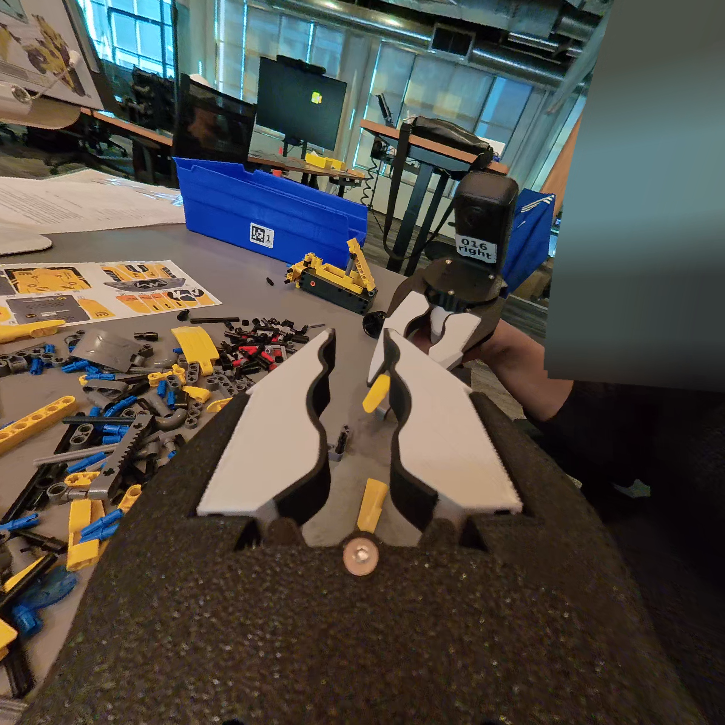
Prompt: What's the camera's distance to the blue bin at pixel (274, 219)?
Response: About 48.3cm.

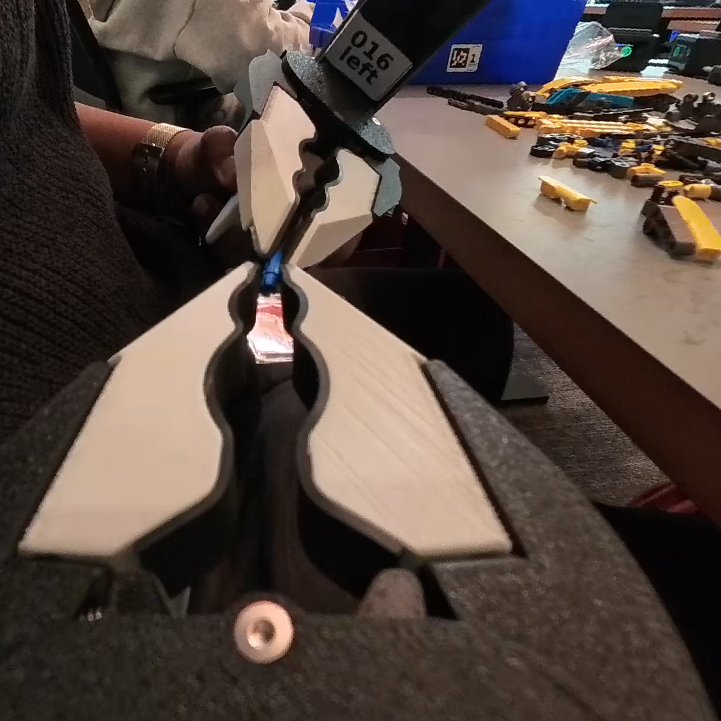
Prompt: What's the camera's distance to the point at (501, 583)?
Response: About 6.7cm.

